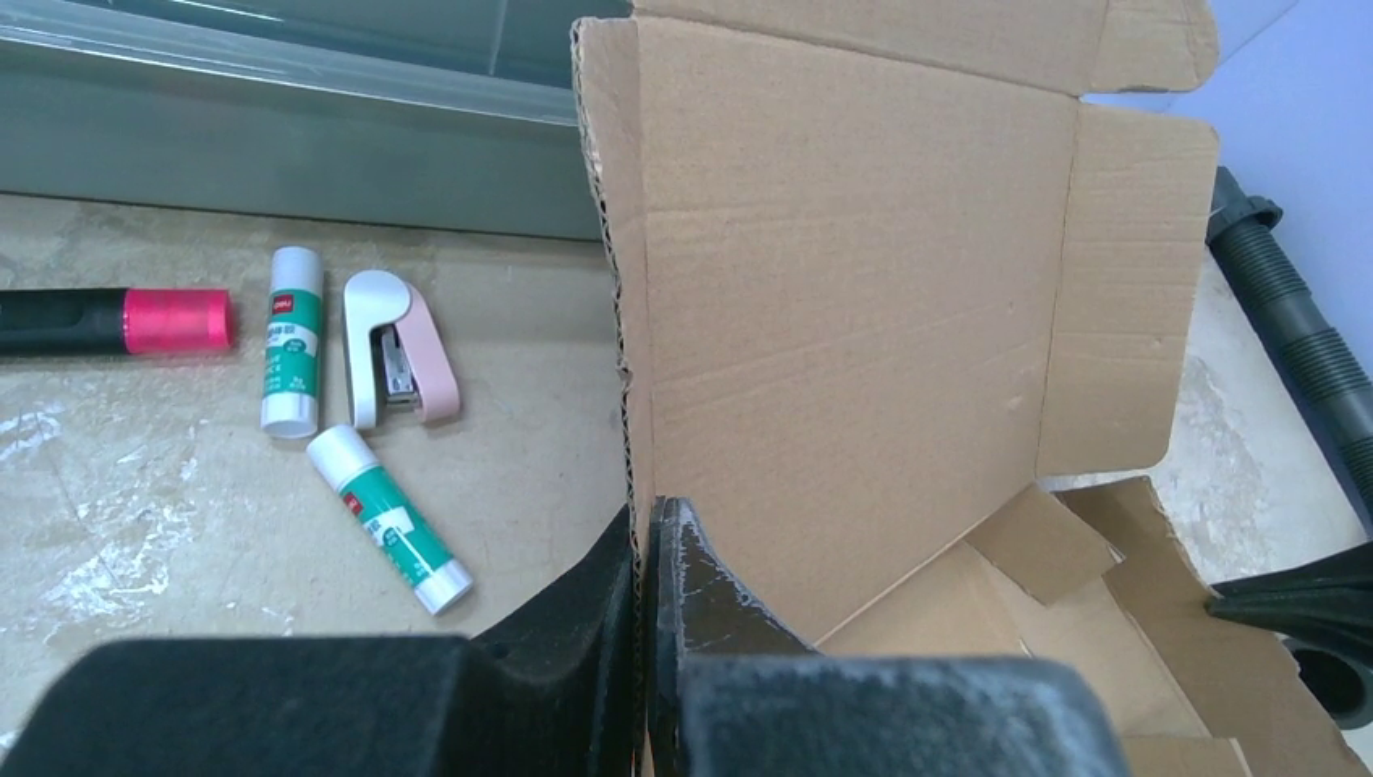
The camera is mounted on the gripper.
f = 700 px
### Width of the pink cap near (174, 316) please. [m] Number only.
0.024

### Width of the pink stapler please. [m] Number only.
0.037

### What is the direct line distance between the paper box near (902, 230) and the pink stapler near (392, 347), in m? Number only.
0.208

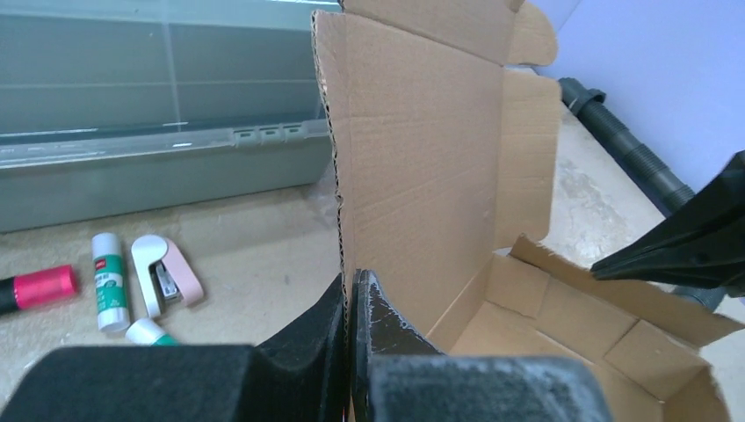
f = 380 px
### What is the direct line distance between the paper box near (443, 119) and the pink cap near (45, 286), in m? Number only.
0.314

